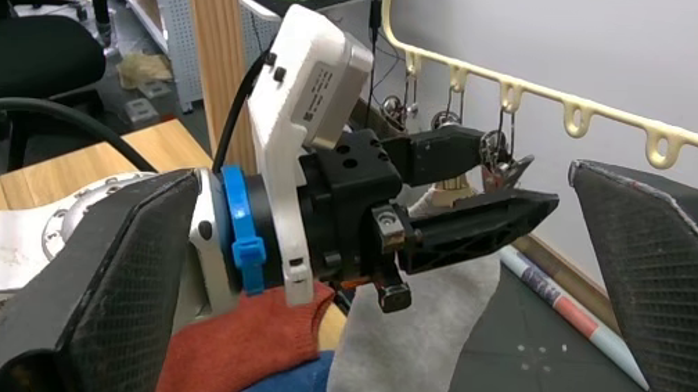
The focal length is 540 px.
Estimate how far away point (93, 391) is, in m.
0.06
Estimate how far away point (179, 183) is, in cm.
9.9
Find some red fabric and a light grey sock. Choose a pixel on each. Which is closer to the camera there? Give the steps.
Red fabric: pixel (220, 355), depth ≈ 41.0 cm
Light grey sock: pixel (392, 369), depth ≈ 33.9 cm
Comparison: 33.9 < 41.0
Closer to the camera: light grey sock
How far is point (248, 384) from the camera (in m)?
0.40
